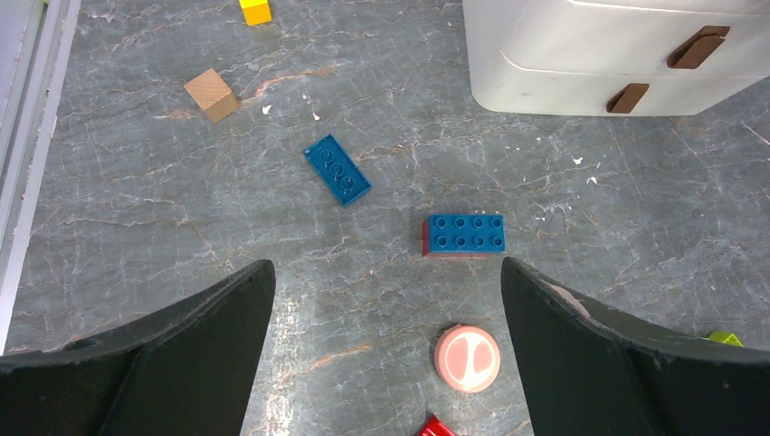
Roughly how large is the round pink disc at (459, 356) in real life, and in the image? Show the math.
True span ≈ 5.7 cm
Opposite edges: (435, 352), (500, 365)
Span in pixels = √((500 − 435)² + (365 − 352)²) = 66 px
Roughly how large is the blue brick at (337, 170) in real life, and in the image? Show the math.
True span ≈ 6.3 cm
Opposite edges: (316, 143), (358, 197)
Span in pixels = √((358 − 316)² + (197 − 143)²) = 68 px
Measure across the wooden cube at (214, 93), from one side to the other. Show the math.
True span ≈ 3.0 cm
Opposite edges: (199, 106), (226, 84)
Span in pixels = √((226 − 199)² + (106 − 84)²) = 35 px
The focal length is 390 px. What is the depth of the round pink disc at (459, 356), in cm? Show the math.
Distance from the camera = focal length × true span ÷ span in pixels = 390 × 5.7 ÷ 66 = 33.7 cm
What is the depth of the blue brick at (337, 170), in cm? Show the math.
Distance from the camera = focal length × true span ÷ span in pixels = 390 × 6.3 ÷ 68 = 36.1 cm
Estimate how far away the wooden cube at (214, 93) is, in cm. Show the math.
Distance from the camera = focal length × true span ÷ span in pixels = 390 × 3.0 ÷ 35 = 33.4 cm
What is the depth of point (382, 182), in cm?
37.2
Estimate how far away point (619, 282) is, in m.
0.378
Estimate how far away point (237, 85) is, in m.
0.376
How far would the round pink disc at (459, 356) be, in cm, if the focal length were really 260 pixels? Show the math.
Distance from the camera = focal length × true span ÷ span in pixels = 260 × 5.7 ÷ 66 = 22.5 cm
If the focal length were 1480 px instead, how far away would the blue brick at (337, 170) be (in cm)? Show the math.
Distance from the camera = focal length × true span ÷ span in pixels = 1480 × 6.3 ÷ 68 = 137.1 cm
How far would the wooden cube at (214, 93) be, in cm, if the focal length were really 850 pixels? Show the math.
Distance from the camera = focal length × true span ÷ span in pixels = 850 × 3.0 ÷ 35 = 72.9 cm
